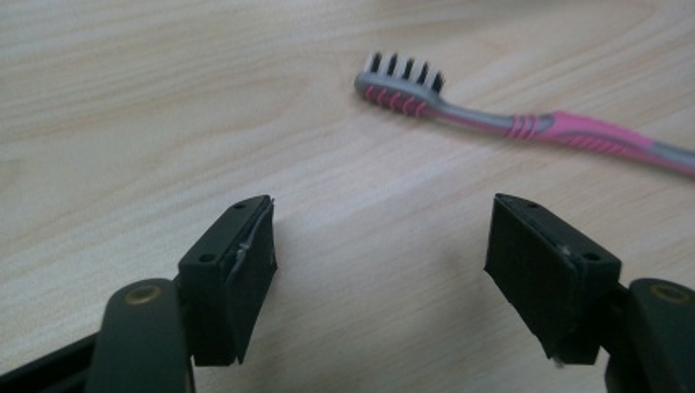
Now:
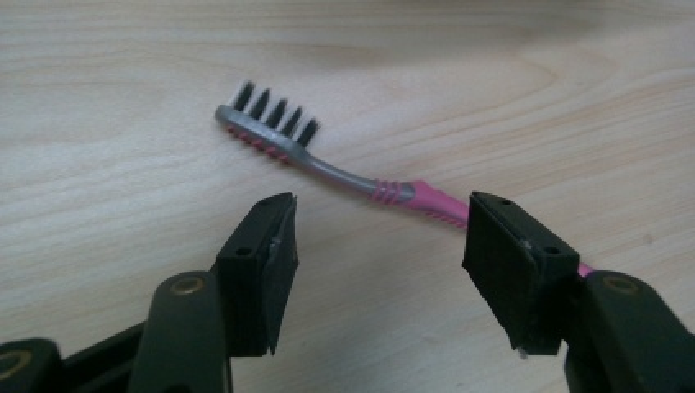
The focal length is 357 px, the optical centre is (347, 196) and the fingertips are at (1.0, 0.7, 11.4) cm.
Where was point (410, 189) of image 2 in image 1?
[549, 119]
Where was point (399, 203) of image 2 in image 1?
[538, 135]
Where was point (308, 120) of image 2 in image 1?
[436, 72]
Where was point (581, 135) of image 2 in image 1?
out of view
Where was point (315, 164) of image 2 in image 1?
[450, 110]
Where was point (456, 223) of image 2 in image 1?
[610, 149]
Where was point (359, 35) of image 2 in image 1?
[455, 8]
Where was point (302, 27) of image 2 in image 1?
[405, 13]
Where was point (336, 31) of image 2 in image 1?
[435, 10]
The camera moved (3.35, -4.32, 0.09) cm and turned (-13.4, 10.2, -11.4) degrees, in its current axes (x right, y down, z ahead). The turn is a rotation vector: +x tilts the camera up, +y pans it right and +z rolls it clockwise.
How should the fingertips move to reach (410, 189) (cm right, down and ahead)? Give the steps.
Same point in image 1: (549, 119)
Lens distortion: small
Without the rotation = (549, 119) rotated by (13.4, -10.2, 11.4) degrees = (501, 73)
Shift in y = 73 − 189 = -116 px
Pixels from centre = 73 − 196 = -123 px
Depth = (focal length × move down − pixels from centre × move ahead) ÷ shift = (357 × (-4.32) − (-123) × 0.09) ÷ (-116) = (-1542.24 − (-11.07)) ÷ (-116) = -1531.17 ÷ (-116) = 13.2 cm
Right of the camera = (x − centre x) × depth ÷ focal length = (410 − 347) × 13.2 ÷ 357 = 2.3 cm
Down from the camera = (y − centre y) × depth ÷ focal length = (189 − 196) × 13.2 ÷ 357 = -0.3 cm
Offset = (right, down, depth) − fingertips = (2.3, -0.3, 13.2) − (1.0, 0.7, 11.4) = (1.3, -1.0, 1.8) cm
Between the fingers? no
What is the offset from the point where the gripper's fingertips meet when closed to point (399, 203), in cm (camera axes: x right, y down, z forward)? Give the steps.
Same point in image 1: (538, 135)
Lens distortion: small
Without the rotation = (538, 135) rotated by (13.4, -10.2, 11.4) degrees = (487, 86)
Shift in y = 86 − 203 = -117 px
Pixels from centre = 86 − 196 = -110 px
Depth = (focal length × move down − pixels from centre × move ahead) ÷ shift = (357 × (-4.32) − (-110) × 0.09) ÷ (-117) = (-1542.24 − (-9.9)) ÷ (-117) = -1532.34 ÷ (-117) = 13.1 cm
Right of the camera = (x − centre x) × depth ÷ focal length = (399 − 347) × 13.1 ÷ 357 = 1.9 cm
Down from the camera = (y − centre y) × depth ÷ focal length = (203 − 196) × 13.1 ÷ 357 = 0.3 cm
Offset = (right, down, depth) − fingertips = (1.9, 0.3, 13.1) − (1.0, 0.7, 11.4) = (0.9, -0.4, 1.7) cm
Between the fingers? no
